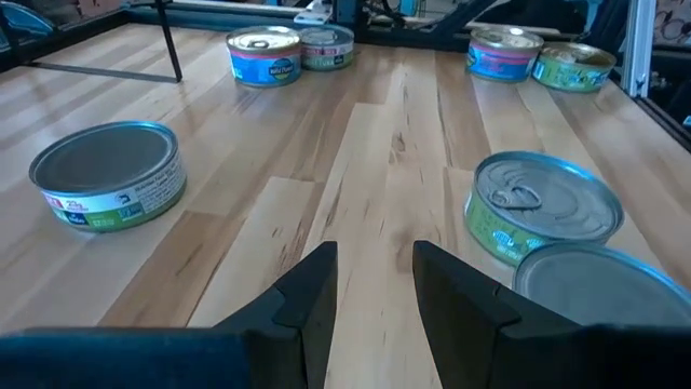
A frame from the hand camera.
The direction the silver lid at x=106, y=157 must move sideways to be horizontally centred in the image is right.
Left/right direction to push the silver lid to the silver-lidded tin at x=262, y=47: right.
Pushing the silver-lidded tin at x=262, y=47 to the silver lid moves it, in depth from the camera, closer
